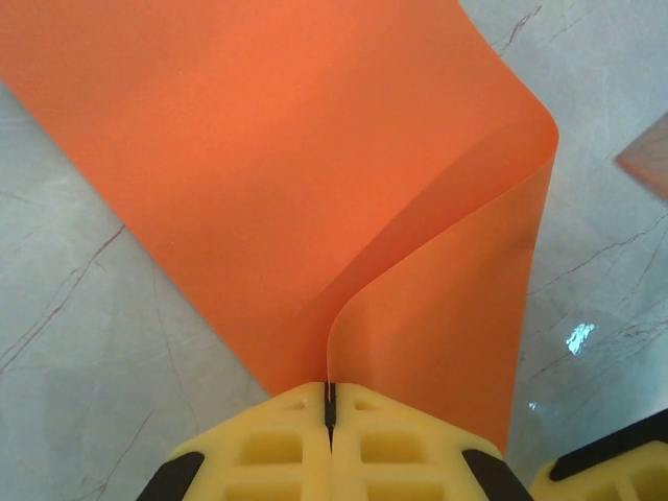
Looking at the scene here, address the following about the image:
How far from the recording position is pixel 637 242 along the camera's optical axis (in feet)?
0.424

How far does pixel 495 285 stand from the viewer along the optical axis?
11.0cm

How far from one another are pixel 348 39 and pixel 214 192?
0.157 feet

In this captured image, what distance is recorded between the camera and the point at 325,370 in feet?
0.312

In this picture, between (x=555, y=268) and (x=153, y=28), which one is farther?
(x=555, y=268)

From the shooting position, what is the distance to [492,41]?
109 mm

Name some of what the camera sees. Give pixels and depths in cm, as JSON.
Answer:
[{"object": "table", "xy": [73, 355], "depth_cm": 7.9}]

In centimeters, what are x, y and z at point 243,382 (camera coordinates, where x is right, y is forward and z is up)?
(-1.8, 9.0, -2.9)

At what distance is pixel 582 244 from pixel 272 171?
0.311ft

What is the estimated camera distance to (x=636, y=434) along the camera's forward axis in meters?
0.091

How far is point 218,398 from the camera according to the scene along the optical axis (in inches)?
3.46

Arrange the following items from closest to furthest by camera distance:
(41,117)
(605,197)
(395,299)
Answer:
(41,117) < (395,299) < (605,197)

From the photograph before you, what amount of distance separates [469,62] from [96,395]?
0.117 m

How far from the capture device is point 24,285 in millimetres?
76

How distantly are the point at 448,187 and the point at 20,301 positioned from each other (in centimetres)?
9.6

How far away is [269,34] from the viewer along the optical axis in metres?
0.090

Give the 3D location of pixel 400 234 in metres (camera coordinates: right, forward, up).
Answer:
(0.018, 0.101, 0.004)

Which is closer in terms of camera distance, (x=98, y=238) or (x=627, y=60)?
(x=98, y=238)
